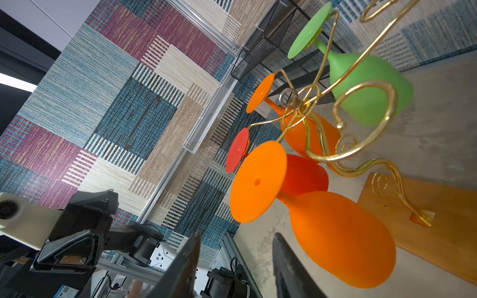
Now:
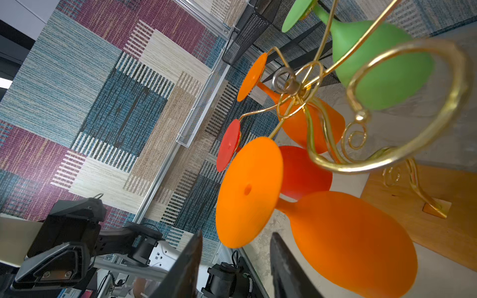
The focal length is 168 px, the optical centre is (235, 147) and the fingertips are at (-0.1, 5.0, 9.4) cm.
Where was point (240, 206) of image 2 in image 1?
[250, 194]
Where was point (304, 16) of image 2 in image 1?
[307, 46]
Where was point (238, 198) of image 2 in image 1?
[249, 187]
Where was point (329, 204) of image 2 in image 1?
[325, 201]
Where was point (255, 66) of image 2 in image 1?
[263, 84]
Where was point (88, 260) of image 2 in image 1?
[101, 249]
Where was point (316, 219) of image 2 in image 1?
[312, 213]
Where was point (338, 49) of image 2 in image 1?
[334, 74]
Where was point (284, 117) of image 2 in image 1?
[287, 127]
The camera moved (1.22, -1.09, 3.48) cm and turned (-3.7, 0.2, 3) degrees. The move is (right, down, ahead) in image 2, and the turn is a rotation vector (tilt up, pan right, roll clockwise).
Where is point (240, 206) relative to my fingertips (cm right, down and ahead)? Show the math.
In image 1: (250, 194)
Lens distortion: small
Corrected for the turn = (250, 194) rotated by (3.7, -0.2, -3) degrees = (251, 182)
Parallax in y = 182 − 206 = -24 px
Pixels from centre = 182 − 147 = 35 px
Depth = (focal length × move down − pixels from centre × move ahead) ÷ parallax = (168 × (-1.09) − 35 × 3.48) ÷ (-24) = (-183.12 − 121.8) ÷ (-24) = -304.92 ÷ (-24) = 12.7 cm
Right of the camera ≈ 0.3 cm
Down from the camera ≈ 4.2 cm
From the fingertips = (right, down, depth) − fingertips = (0.3, 4.2, 12.7) − (-0.1, 5.0, 9.4) = (0.4, -0.8, 3.3) cm
Would closing now pinch that exact spot? no
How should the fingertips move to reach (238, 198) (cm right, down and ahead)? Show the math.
In image 1: (249, 187)
Lens distortion: small
Corrected for the turn = (249, 187) rotated by (3.7, -0.2, -3) degrees = (250, 175)
Parallax in y = 175 − 198 = -23 px
Pixels from centre = 175 − 147 = 28 px
Depth = (focal length × move down − pixels from centre × move ahead) ÷ parallax = (168 × (-1.09) − 28 × 3.48) ÷ (-23) = (-183.12 − 97.44) ÷ (-23) = -280.56 ÷ (-23) = 12.2 cm
Right of the camera ≈ 0.2 cm
Down from the camera ≈ 3.5 cm
From the fingertips = (right, down, depth) − fingertips = (0.2, 3.5, 12.2) − (-0.1, 5.0, 9.4) = (0.3, -1.5, 2.8) cm
Would closing now pinch that exact spot? no
